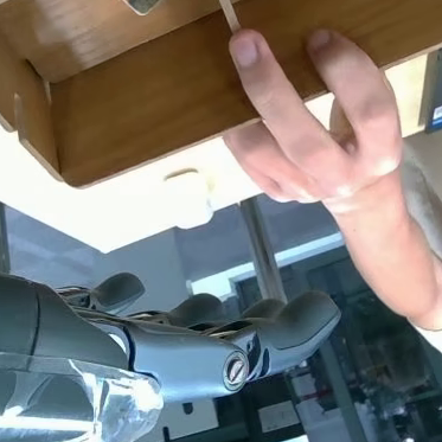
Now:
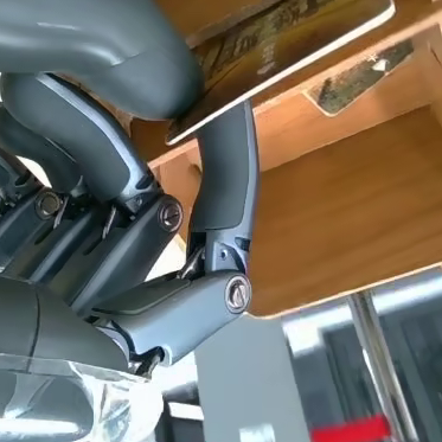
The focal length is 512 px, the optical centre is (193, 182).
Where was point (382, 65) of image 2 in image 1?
out of view
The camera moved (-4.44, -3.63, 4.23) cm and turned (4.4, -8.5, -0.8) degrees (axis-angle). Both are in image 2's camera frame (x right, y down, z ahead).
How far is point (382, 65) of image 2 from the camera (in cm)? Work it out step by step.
Match in image 1: out of view, so can't triangulate
Depth ≈ 20.2 cm
